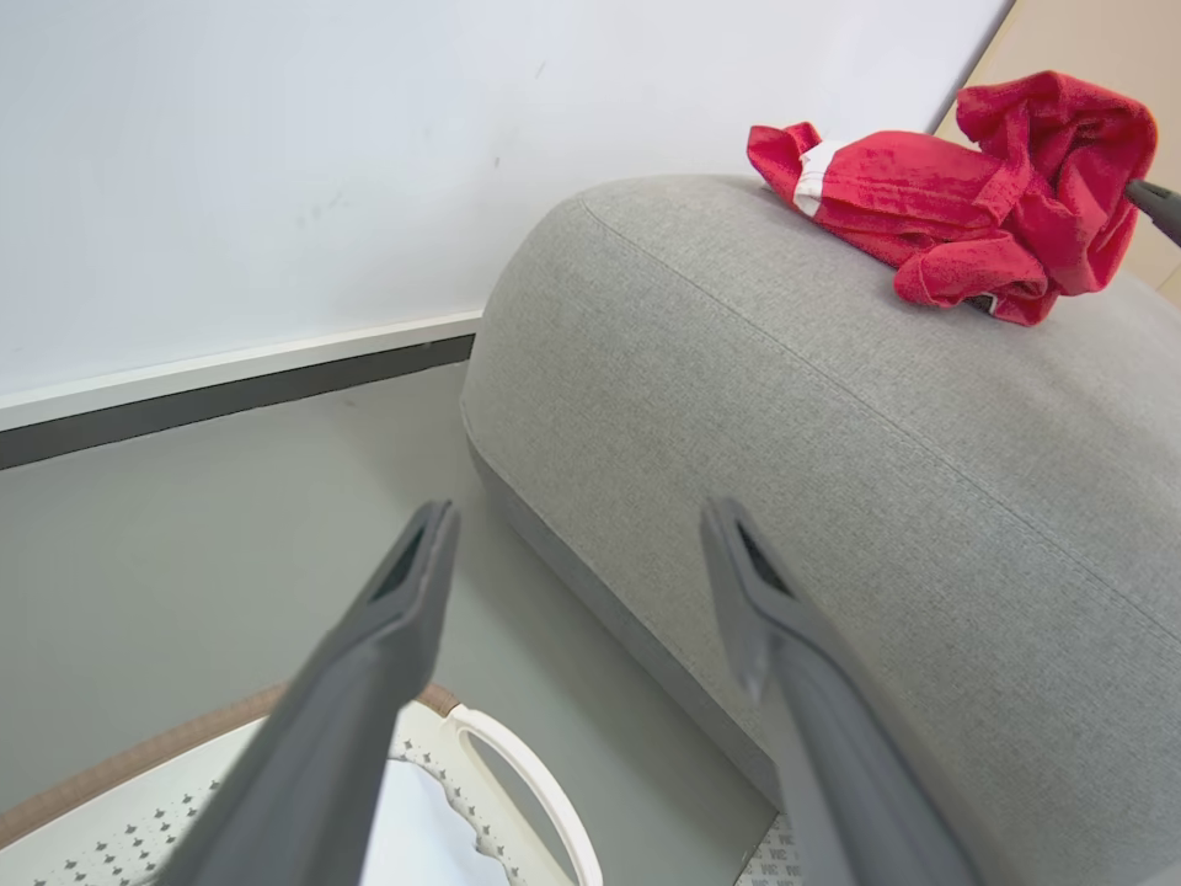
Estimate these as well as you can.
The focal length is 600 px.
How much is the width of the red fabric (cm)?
17.9 cm

